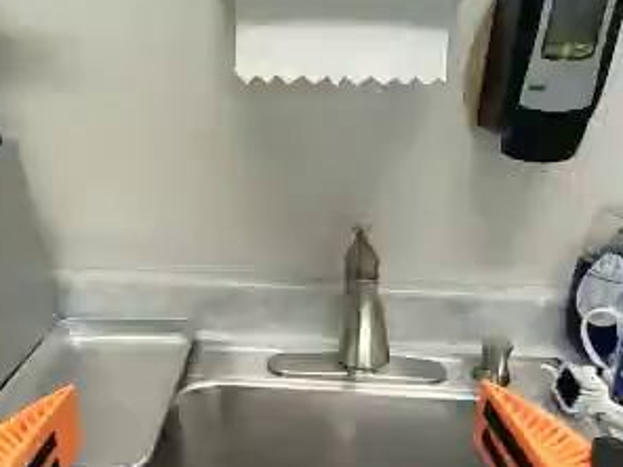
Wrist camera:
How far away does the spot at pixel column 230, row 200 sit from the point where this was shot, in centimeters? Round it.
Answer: 76 centimeters.
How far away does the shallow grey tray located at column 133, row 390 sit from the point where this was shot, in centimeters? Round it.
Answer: 66 centimeters.
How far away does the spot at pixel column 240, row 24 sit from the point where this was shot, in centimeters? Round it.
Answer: 49 centimeters.
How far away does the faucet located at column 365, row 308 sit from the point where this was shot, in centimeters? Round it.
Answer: 67 centimeters.
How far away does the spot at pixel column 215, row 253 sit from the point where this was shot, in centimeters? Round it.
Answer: 79 centimeters.
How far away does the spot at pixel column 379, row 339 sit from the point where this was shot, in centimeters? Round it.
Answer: 68 centimeters.
